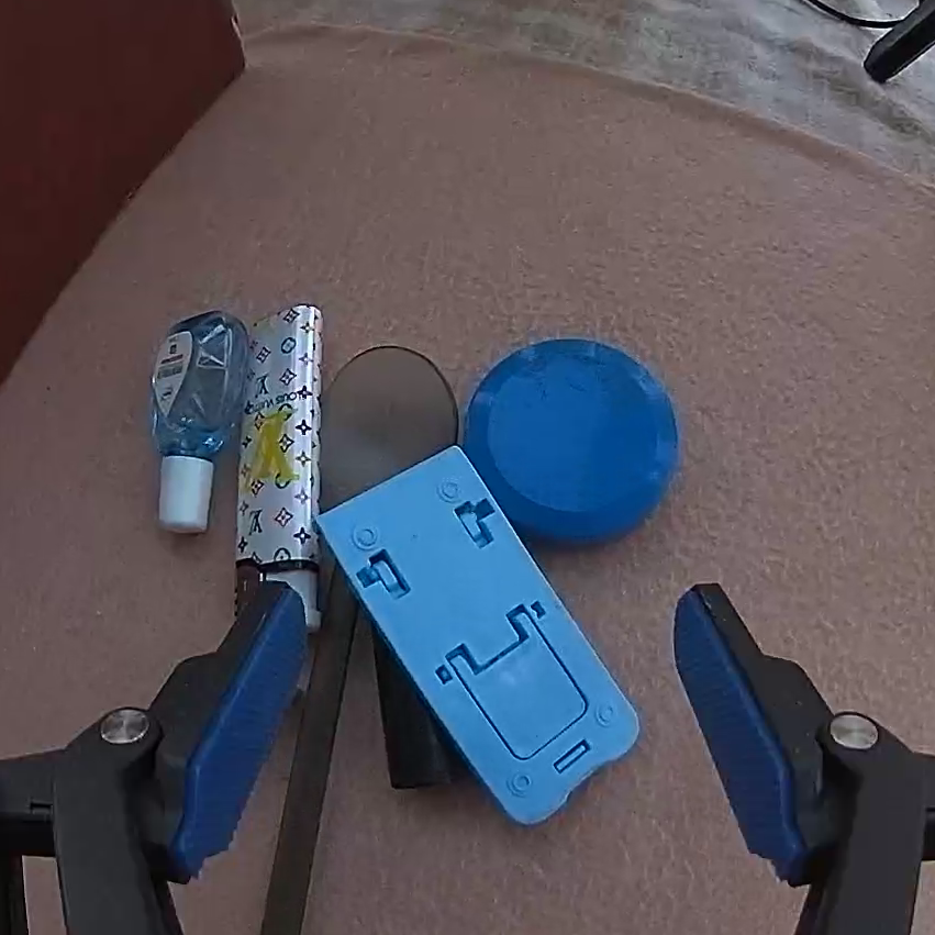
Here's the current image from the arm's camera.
Operator: For a robot that picked up the long grey file at (x=309, y=787), which way would it carry it to reach the light blue phone stand at (x=485, y=633), left or right in the frame?
Robot: Right
Operator: Look at the blue round lid at (x=572, y=441): is the long grey file at (x=309, y=787) to its left or its right in the photo?
Robot: Left
Operator: left or right: which way does the small sanitizer bottle at (x=199, y=402) go to reach the light blue phone stand at (x=485, y=633)?
Robot: Right
Operator: To put the patterned tube at (x=281, y=446) where the light blue phone stand at (x=485, y=633) is, should it go right or left in the photo?
Robot: Right
Operator: Tell me whether the long grey file at (x=309, y=787) needs to go down or up in the image to reach the blue round lid at (x=572, y=441).
Robot: Up
